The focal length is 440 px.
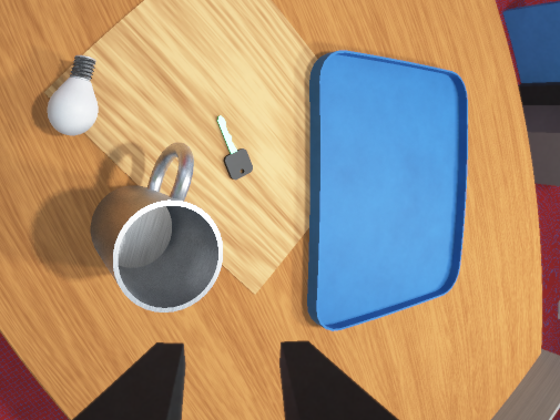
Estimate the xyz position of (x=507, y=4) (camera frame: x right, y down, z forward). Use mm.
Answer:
(1206, -1033, 1877)

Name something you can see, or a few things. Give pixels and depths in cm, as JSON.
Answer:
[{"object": "mug", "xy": [160, 241], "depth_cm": 33.7}, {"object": "bulb", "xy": [74, 100], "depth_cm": 25.8}, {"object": "key", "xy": [235, 155], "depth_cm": 36.3}, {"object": "tray", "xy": [384, 186], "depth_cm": 46.2}]

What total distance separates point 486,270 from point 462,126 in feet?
0.78

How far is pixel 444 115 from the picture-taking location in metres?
0.51

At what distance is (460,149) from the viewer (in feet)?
1.73

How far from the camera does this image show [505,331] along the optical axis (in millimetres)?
699

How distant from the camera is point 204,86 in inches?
13.49

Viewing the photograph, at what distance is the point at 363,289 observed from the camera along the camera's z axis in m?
0.47

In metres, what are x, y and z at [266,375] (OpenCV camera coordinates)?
(-0.011, 0.168, 0.421)

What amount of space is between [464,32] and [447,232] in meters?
0.27

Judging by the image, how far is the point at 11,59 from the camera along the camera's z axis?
0.26m

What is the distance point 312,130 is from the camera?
40.1cm

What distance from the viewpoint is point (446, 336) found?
0.59 metres

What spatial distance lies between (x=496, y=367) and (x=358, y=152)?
0.55 meters
